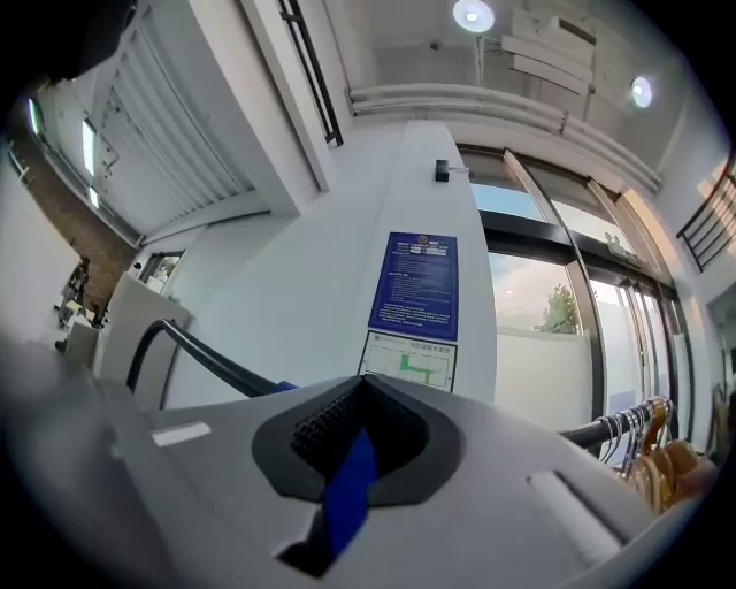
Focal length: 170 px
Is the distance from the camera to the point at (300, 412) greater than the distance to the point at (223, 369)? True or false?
False
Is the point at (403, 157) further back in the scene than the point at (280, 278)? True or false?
True
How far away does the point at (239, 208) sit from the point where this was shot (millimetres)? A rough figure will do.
About 1143 millimetres
